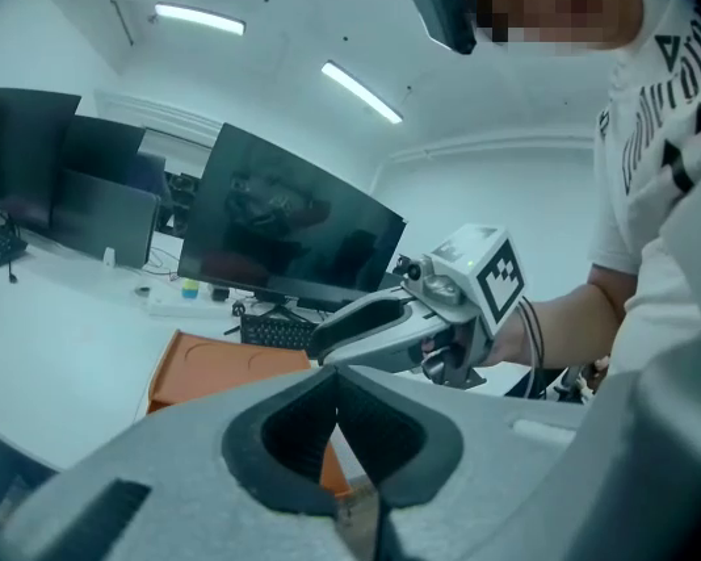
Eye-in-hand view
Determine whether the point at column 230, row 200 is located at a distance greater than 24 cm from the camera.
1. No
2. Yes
2. Yes
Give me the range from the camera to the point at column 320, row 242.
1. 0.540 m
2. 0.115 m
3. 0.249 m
1. 0.540 m
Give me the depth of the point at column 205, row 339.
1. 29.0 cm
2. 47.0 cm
1. 29.0 cm
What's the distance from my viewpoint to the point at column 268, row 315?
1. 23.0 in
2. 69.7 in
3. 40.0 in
1. 23.0 in
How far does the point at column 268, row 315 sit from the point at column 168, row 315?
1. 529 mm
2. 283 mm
2. 283 mm
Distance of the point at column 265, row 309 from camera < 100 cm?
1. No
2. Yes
2. Yes
